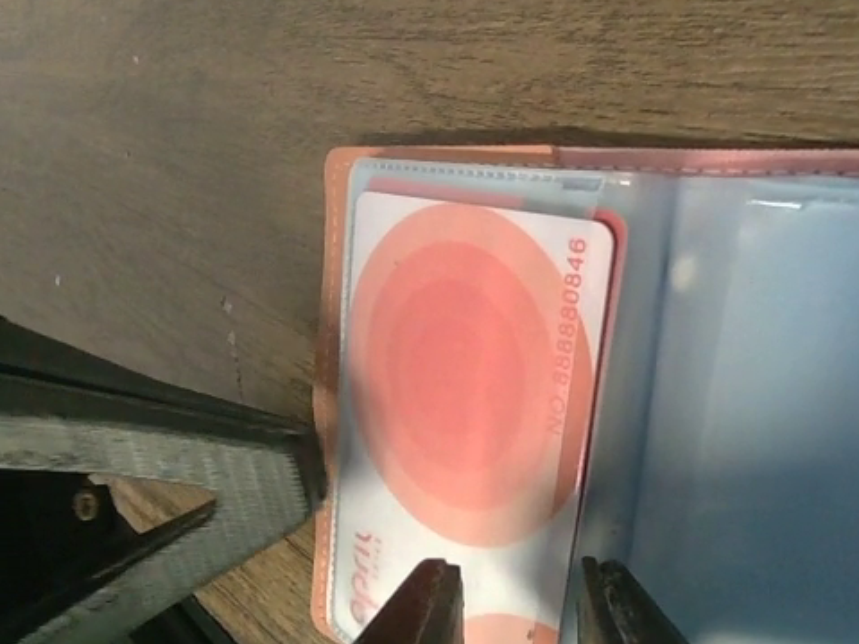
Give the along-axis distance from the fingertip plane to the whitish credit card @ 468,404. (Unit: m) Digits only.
0.020

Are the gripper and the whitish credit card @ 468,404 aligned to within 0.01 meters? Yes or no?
No

